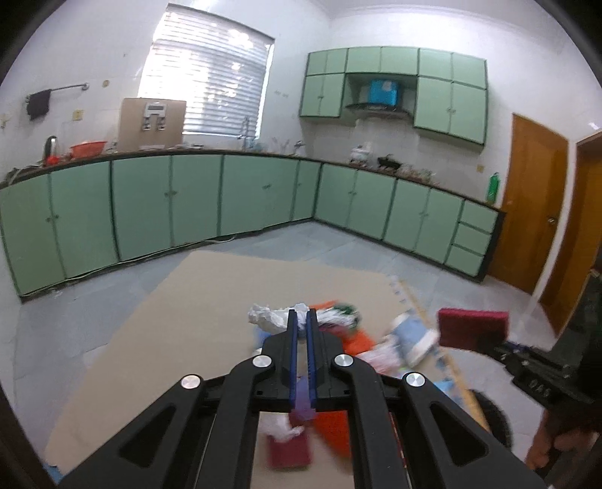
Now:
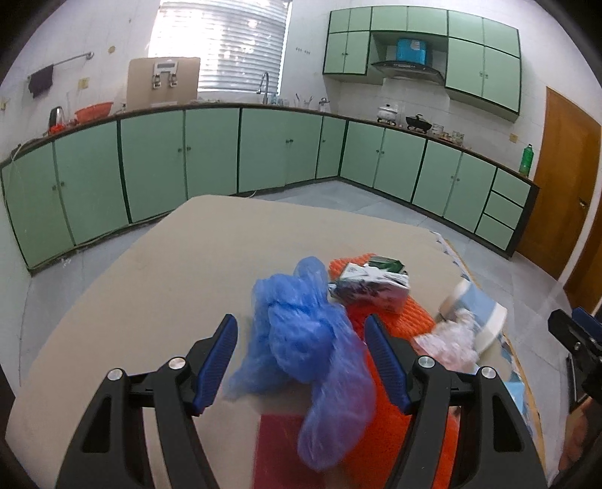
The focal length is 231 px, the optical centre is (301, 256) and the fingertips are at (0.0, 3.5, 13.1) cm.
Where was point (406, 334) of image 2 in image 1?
[355, 352]
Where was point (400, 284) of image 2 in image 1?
[346, 324]
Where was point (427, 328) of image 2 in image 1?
[369, 347]
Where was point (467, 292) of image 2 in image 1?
[403, 322]
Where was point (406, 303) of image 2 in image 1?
[357, 333]
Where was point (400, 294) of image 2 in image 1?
[345, 328]
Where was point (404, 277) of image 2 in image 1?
[351, 319]
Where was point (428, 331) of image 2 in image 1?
[368, 350]
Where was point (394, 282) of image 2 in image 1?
[342, 321]
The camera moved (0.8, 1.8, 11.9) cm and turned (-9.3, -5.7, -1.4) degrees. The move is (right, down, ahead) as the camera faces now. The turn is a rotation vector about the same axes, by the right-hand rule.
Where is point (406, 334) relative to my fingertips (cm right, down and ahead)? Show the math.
In image 1: (355, 352)
Lens distortion: too large to triangulate
Estimated depth ≈ 17.7 cm
Right of the camera ≈ 9.1 cm
Down from the camera ≈ 6.8 cm
From the fingertips = (right, down, depth) - fingertips = (9.1, 6.8, 17.7) - (0.0, 3.5, 13.1) = (9.1, 3.3, 4.6) cm
Would the fingertips close on that exact spot? no
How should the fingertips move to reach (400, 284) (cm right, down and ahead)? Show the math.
In image 1: (346, 324)
Lens distortion: too large to triangulate
Estimated depth ≈ 14.9 cm
Right of the camera ≈ 6.9 cm
Down from the camera ≈ 2.0 cm
From the fingertips = (right, down, depth) - fingertips = (6.9, 2.0, 14.9) - (0.0, 3.5, 13.1) = (6.9, -1.5, 1.8) cm
Would the fingertips close on that exact spot? no
